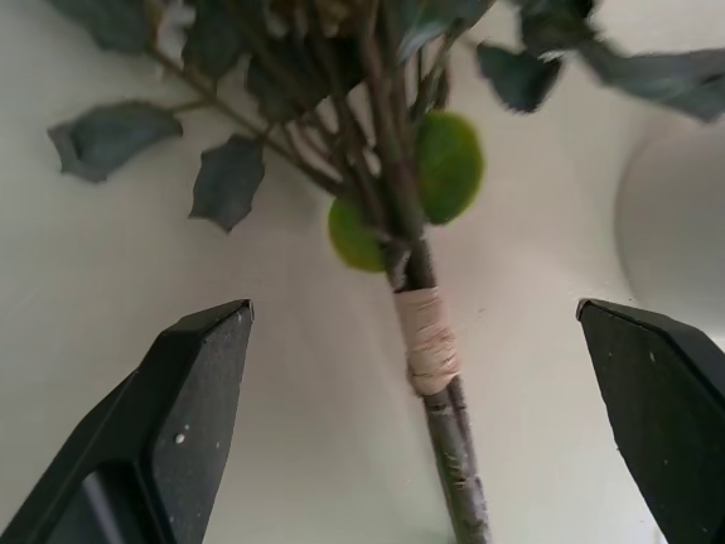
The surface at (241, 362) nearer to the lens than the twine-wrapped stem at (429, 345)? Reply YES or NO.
YES
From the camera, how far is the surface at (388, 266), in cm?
12.6 cm
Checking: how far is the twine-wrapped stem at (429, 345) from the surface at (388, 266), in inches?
0.9 in
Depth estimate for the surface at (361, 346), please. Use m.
0.146 m
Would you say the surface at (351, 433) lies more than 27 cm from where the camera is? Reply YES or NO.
NO
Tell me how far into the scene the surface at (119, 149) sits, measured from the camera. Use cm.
12.3 cm
